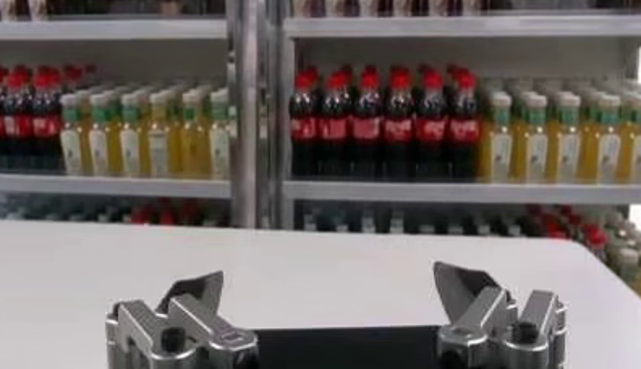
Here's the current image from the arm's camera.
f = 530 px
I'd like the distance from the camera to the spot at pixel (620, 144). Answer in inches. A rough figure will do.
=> 44 inches.
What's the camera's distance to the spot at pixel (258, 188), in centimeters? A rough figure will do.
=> 112 centimeters.
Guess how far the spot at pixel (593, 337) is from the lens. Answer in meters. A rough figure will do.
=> 0.43 meters.
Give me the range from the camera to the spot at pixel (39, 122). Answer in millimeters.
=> 1238 millimeters.
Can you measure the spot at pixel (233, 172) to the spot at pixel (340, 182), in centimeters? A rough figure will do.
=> 24 centimeters.
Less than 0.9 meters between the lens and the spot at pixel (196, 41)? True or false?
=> False.
